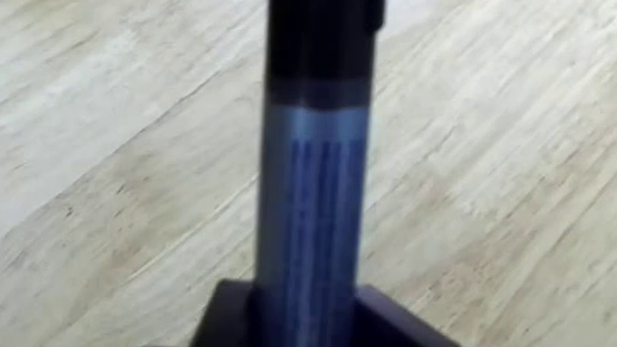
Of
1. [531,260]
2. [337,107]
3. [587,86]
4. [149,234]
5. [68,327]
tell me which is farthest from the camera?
[587,86]

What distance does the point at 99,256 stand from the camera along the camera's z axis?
1.305 feet

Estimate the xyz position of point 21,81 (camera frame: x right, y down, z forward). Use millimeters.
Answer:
(-136, -45, 402)

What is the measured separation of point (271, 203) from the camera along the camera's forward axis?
0.151m

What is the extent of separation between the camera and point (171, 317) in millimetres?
404

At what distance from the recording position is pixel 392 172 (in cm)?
46.8

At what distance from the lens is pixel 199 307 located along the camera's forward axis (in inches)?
16.17

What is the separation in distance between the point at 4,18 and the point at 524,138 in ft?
0.929

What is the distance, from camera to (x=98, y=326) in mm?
390

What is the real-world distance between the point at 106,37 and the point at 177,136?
6.0 centimetres

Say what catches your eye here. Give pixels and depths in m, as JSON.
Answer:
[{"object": "marker", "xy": [322, 161], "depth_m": 0.148}]

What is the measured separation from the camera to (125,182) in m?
0.411

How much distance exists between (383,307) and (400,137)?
1.066ft

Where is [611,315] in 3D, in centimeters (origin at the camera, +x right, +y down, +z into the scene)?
(15.8, 7.7, 50.0)

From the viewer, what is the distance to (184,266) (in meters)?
0.413

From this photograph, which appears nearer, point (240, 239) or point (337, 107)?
point (337, 107)

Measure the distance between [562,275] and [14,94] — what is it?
30.1 centimetres
